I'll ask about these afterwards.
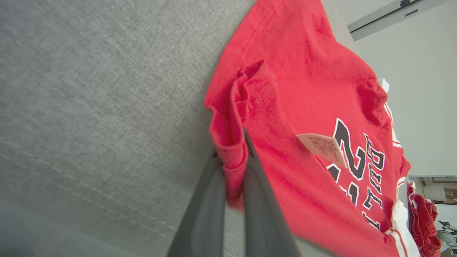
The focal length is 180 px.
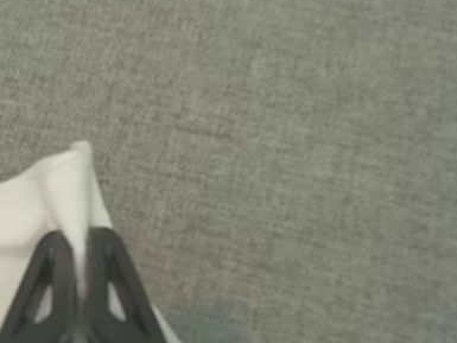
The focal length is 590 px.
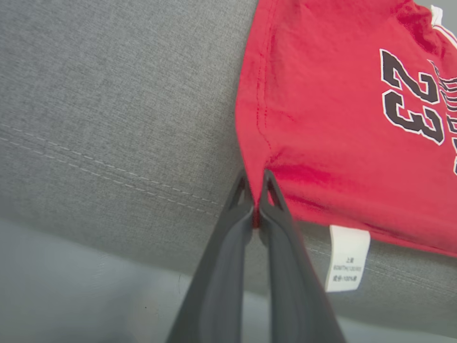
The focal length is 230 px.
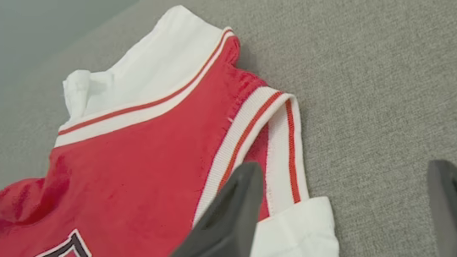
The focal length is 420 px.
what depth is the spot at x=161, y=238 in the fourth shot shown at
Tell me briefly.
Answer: 23.3 centimeters from the camera.
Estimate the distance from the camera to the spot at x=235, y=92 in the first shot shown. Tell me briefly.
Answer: Close to 10.9 centimeters.
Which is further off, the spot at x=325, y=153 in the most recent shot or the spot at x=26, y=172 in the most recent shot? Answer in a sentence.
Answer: It's the spot at x=26, y=172 in the most recent shot.
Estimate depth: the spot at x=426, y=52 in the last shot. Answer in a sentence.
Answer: It's roughly 19.0 centimeters from the lens.
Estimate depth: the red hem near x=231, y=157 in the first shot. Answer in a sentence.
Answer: It's roughly 7.6 centimeters from the lens.
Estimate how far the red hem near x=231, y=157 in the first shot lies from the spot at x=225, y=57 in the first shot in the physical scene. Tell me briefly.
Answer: roughly 7.1 centimeters
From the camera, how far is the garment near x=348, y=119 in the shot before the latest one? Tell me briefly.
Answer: About 18.0 centimeters.
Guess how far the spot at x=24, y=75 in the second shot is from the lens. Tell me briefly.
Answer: 11.8 centimeters, roughly.
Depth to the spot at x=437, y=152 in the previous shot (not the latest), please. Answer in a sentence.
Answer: The depth is 20.8 centimeters.
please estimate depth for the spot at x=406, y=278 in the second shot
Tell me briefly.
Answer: Approximately 12.1 centimeters.
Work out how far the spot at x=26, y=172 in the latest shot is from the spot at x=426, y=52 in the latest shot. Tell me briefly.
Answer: ~33.1 centimeters
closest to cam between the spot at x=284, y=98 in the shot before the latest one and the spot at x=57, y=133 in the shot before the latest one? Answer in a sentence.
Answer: I'd say the spot at x=57, y=133 in the shot before the latest one.
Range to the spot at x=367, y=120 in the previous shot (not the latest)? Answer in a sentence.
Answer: It's roughly 19.0 centimeters from the lens.
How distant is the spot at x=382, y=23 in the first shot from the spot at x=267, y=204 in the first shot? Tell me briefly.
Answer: Around 85.3 centimeters, point to point.
